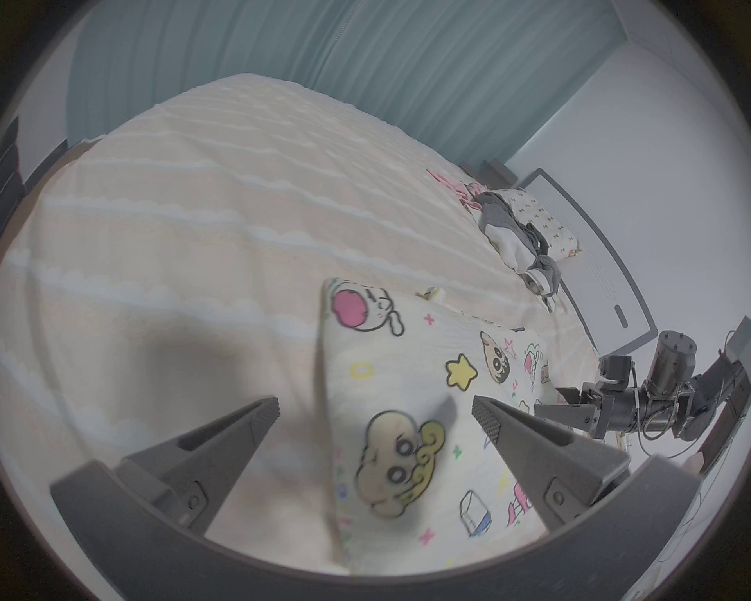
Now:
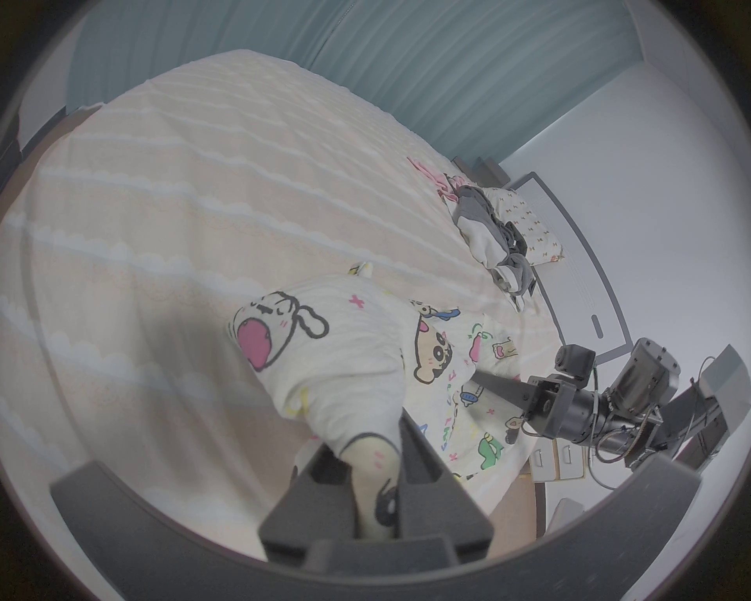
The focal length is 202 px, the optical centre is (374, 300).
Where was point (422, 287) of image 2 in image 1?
[476, 303]
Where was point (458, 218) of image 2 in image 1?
[485, 227]
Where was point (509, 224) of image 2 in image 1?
[530, 225]
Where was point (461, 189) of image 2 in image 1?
[481, 196]
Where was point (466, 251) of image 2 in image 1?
[498, 258]
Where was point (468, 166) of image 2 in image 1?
[474, 170]
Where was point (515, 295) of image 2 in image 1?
[547, 297]
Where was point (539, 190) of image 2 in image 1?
[548, 186]
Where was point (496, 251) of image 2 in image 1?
[525, 256]
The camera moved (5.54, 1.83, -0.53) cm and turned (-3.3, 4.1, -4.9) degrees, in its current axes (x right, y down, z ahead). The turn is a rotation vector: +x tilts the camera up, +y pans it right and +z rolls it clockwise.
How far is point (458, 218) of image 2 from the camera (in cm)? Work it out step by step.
In image 1: (485, 227)
Lens distortion: too large to triangulate
Depth ≈ 50.7 cm
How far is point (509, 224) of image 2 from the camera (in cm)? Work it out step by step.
In image 1: (530, 225)
Lens distortion: too large to triangulate
Depth ≈ 67.1 cm
